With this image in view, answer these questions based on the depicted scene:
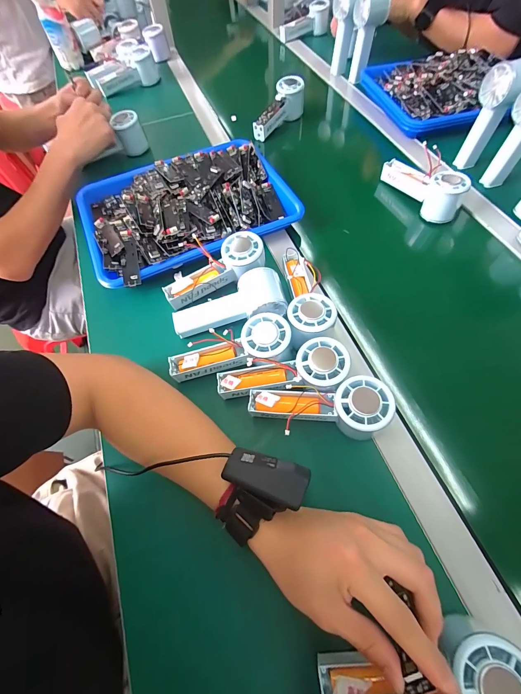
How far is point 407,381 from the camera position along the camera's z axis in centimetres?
123.3

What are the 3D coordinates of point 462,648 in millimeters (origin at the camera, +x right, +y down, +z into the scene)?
(145, 216, 215)

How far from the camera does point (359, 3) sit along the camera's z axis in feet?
2.122

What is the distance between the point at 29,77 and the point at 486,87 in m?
1.304

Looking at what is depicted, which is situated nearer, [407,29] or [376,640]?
[376,640]

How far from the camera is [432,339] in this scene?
1178 millimetres

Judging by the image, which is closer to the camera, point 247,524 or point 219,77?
point 247,524

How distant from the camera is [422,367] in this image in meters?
1.180

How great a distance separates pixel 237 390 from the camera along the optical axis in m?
0.348

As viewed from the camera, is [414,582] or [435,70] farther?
[435,70]

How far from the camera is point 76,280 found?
0.740m

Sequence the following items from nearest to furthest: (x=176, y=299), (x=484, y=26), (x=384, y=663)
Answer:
(x=384, y=663)
(x=176, y=299)
(x=484, y=26)

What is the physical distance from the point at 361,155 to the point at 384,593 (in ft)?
3.462

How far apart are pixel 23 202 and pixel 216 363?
0.469 meters

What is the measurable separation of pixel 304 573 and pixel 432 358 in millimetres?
1122

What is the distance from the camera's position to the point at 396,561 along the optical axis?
22.3 cm

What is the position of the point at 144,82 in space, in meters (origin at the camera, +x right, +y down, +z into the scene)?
(-0.305, -0.697, 0.792)

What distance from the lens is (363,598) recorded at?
206mm

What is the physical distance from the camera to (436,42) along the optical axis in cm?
76.1

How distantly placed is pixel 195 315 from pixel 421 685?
0.383 metres

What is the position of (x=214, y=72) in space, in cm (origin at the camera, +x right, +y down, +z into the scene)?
(-19.2, -114.5, 125.2)

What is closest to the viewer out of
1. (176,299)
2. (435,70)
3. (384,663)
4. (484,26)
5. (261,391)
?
(384,663)
